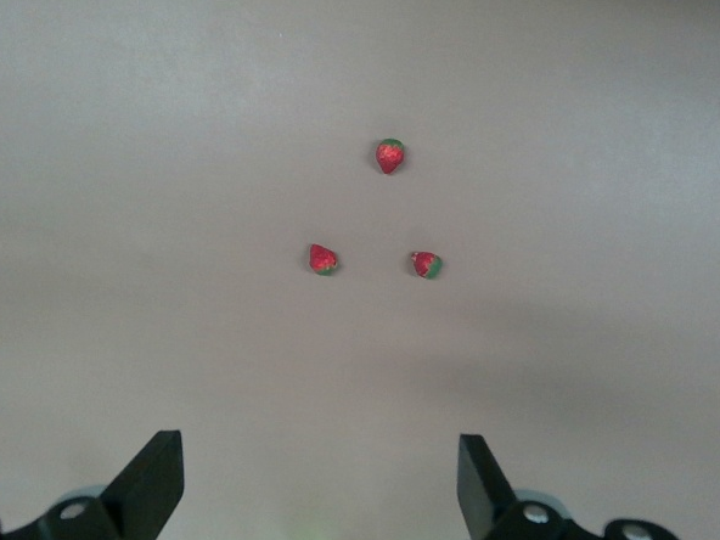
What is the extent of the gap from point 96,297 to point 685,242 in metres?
0.74

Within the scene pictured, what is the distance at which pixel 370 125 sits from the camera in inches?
21.49

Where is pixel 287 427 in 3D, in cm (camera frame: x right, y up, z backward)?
(-9.8, -21.4, -63.6)

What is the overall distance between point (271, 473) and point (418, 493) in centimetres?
20.7

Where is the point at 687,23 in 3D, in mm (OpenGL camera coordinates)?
(356, 268, -513)

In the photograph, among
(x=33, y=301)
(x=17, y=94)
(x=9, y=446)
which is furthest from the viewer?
(x=9, y=446)

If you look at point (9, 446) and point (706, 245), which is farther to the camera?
point (9, 446)

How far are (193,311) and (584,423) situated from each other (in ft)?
1.75

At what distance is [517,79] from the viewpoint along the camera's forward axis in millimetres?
530

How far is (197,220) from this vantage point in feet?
1.89

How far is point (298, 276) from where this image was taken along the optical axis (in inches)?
23.16

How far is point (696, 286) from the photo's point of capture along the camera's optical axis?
57.7 cm

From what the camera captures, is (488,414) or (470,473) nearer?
(470,473)

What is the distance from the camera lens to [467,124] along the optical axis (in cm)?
54.2

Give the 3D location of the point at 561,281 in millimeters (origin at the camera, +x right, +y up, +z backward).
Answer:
(248, -14, -580)

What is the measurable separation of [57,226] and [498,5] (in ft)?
1.92

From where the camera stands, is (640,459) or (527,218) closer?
(527,218)

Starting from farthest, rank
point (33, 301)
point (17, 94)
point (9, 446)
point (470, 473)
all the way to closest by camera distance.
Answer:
point (9, 446) → point (33, 301) → point (17, 94) → point (470, 473)

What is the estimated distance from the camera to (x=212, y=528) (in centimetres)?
67.7

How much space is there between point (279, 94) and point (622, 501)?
70.2cm

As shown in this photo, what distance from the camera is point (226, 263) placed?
58.7cm

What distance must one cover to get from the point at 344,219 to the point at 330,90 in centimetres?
14.9

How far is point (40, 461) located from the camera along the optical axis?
26.00 inches
